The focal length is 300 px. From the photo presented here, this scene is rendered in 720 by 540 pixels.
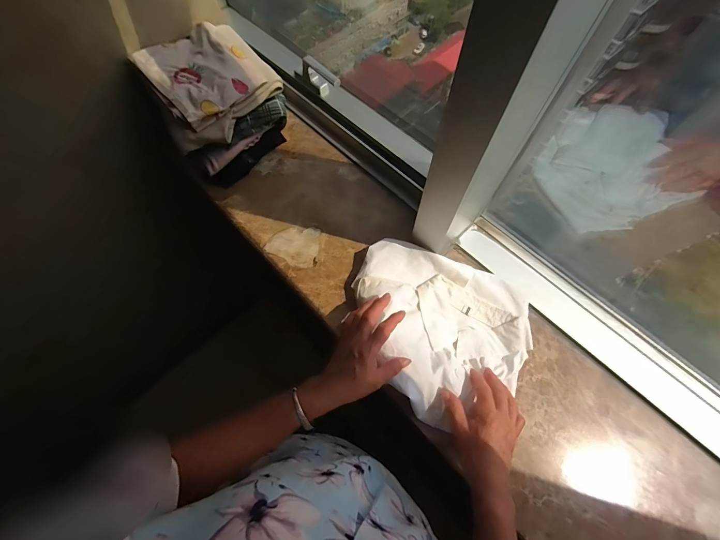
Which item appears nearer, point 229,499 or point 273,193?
point 229,499

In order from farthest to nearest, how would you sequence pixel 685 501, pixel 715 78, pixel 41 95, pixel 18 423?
pixel 18 423 > pixel 41 95 > pixel 715 78 > pixel 685 501

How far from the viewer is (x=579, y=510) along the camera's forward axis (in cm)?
43.5

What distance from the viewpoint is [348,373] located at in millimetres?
404

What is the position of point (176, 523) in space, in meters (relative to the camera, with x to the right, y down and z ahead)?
(-0.130, 0.179, 0.215)

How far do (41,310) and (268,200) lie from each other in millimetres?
1053

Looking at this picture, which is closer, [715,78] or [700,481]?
[700,481]

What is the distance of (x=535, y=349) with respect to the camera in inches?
20.68

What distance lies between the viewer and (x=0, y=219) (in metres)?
0.85

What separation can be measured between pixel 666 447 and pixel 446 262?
1.397 feet

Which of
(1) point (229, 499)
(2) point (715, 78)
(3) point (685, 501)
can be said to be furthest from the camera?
(2) point (715, 78)

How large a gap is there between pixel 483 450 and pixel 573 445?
210mm

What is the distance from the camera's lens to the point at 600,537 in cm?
42.2

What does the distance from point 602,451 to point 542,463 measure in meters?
0.10

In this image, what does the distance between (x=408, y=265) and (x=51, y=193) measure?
1.11m

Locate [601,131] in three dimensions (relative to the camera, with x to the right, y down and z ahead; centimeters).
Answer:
(49.8, -28.7, 62.9)

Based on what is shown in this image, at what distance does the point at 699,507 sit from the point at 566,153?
62.2 cm

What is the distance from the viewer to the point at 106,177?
3.523ft

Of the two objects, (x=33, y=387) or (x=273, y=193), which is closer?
(x=273, y=193)

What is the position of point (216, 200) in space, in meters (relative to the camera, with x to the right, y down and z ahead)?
(-0.310, -0.150, 0.660)

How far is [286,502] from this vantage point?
250 mm

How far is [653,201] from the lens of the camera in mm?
588

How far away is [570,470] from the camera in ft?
1.51
